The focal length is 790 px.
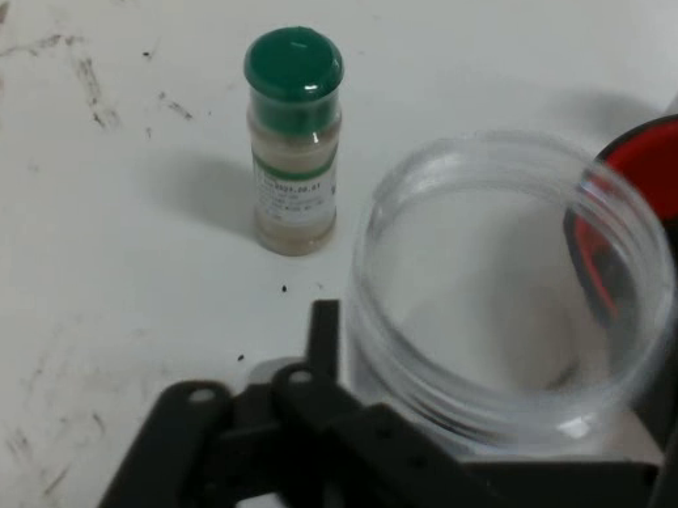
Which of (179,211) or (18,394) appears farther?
(179,211)

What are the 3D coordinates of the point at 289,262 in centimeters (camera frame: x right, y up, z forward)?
(-2.2, -0.4, 36.1)

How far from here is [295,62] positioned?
0.943ft

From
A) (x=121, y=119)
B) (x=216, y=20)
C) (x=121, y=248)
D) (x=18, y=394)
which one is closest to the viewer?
(x=18, y=394)

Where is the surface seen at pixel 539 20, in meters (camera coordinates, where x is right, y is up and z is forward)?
(0.117, 0.136, 0.459)

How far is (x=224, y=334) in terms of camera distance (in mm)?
340

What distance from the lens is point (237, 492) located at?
13.7 centimetres

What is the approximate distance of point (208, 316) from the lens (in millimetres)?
344

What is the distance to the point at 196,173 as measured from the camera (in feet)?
1.27

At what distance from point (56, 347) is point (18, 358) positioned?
0.01 metres

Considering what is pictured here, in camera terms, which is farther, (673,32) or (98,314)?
(673,32)

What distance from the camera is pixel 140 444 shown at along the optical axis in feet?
0.40

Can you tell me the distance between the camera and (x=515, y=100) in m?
0.42

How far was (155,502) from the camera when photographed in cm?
10.8

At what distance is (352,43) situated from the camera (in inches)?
17.32

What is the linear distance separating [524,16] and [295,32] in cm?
21.3

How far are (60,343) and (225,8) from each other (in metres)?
0.22

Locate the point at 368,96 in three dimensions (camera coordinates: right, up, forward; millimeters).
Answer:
(16, 84, 419)

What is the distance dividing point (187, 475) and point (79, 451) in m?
0.22

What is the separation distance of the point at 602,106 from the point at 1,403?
1.067 ft

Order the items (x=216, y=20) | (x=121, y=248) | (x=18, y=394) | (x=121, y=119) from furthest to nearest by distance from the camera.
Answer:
(x=216, y=20) → (x=121, y=119) → (x=121, y=248) → (x=18, y=394)

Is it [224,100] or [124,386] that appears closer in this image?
[124,386]

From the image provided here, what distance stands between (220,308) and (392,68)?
171 mm
